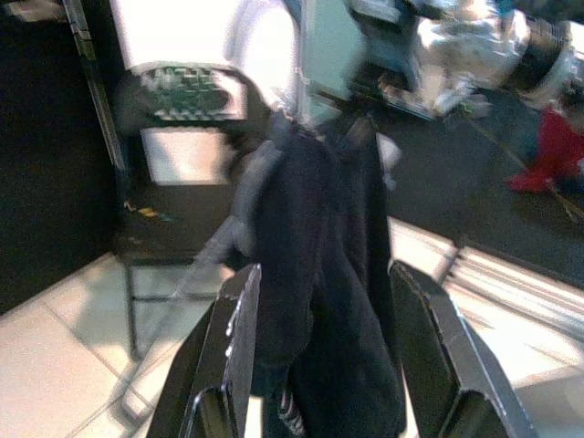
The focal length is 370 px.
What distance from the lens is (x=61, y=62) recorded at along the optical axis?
88.6 cm

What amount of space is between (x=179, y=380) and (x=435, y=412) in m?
0.052

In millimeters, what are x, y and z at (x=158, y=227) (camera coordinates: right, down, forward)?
(-325, 32, 873)

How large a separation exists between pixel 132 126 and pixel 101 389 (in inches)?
25.11

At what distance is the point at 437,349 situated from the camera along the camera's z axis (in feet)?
0.248

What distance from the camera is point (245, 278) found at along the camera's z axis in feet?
0.324

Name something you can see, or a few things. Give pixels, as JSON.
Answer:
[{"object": "garment", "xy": [315, 274]}]

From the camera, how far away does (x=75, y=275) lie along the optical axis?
107.3 cm

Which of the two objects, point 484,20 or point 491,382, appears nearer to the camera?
point 491,382

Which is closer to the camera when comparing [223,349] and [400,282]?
[223,349]

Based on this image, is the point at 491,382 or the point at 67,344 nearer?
the point at 491,382

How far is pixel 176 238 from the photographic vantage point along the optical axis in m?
0.853

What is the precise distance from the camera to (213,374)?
0.226 ft

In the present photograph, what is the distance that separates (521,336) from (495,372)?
50.02 inches

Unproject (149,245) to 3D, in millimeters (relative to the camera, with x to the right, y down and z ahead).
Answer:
(-332, 72, 834)

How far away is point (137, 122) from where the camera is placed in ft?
2.923

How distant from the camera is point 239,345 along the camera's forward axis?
0.082m

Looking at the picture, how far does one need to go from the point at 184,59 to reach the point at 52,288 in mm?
753
